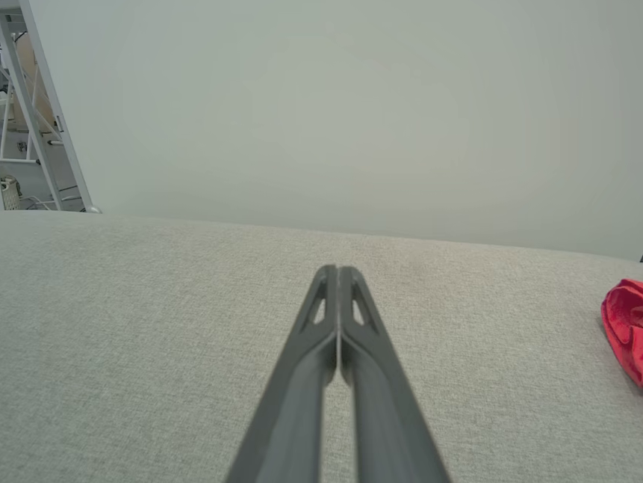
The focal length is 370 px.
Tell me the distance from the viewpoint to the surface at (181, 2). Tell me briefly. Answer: 612 millimeters or so.
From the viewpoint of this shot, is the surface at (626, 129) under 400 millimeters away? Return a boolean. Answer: False
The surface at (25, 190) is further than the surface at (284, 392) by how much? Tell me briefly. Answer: Just about 1694 millimeters.
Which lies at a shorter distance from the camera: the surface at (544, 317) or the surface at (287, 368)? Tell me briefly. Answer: The nearer one is the surface at (287, 368).
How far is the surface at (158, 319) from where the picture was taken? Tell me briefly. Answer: Looks like 323 millimeters.
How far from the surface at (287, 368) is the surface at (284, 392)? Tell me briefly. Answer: About 6 millimeters, straight-line.
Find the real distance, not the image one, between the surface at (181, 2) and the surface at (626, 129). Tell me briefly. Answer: Looks like 729 millimeters.
